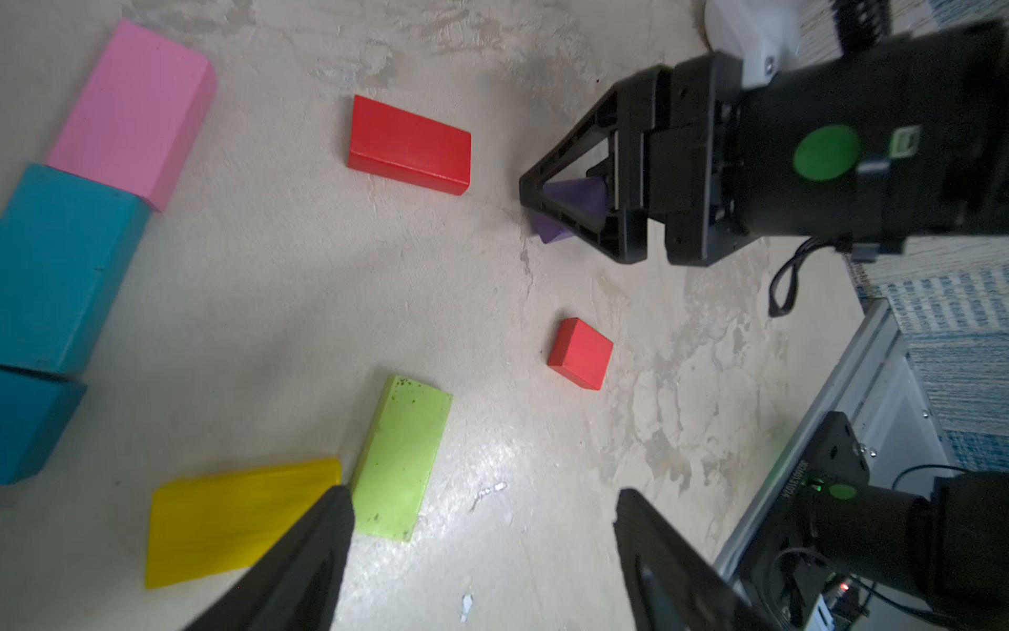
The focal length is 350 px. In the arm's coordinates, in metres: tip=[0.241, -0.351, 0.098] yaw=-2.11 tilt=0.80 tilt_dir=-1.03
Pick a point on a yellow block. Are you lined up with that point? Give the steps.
Yellow block: pixel (228, 520)
Spot straight below the gripper: (422, 461)
Error right in the picture ≈ -0.068 m
Error up in the picture ≈ -0.014 m
Picture right, in the arm's axes = (cos(yaw), sin(yaw)) = (cos(-2.11), sin(-2.11)) = (-0.513, -0.858)
Picture up, in the arm's axes = (-sin(yaw), cos(yaw)) = (0.858, -0.513)
Move = error right * picture right + error up * picture up = -0.068 * (-0.513, -0.858) + (-0.014) * (0.858, -0.513) = (0.023, 0.066) m
Goal = tip + move = (0.241, -0.351) + (0.023, 0.066) = (0.264, -0.285) m
Length of the move = sqrt(0.023^2 + 0.066^2) = 0.070 m
Lined up (within 0.02 m)? 0.070 >= 0.02, so no
